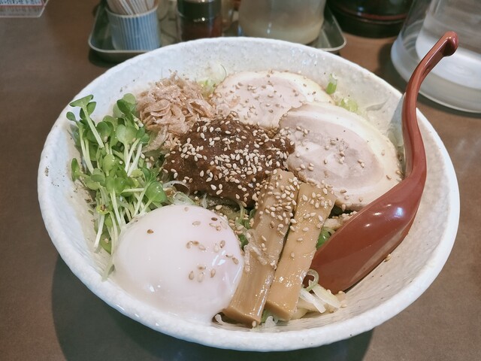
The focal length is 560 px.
Q: Find the distance between the point at (370,84) and the camera. Answer in cm. Digits only.
A: 31.7
Q: depth of the bamboo shoot strip at (264,247)
Answer in cm. Digits only.
A: 24.8
Q: Which one is closer up, the soft boiled egg at (179,261) or the sliced pork chashu at (341,153)?
A: soft boiled egg
Q: does the point at (210,183) sit further than 15 centimeters away from the lens
A: Yes
Q: What's the z-distance of the red plastic spoon at (390,205) from the camera (cm)? Digits only.
A: 24.9
Q: The point at (122,257): less than 31 centimeters from camera?
A: Yes
Q: Say the depth of the point at (354,201). Answer in cm. Digits only.
A: 27.1
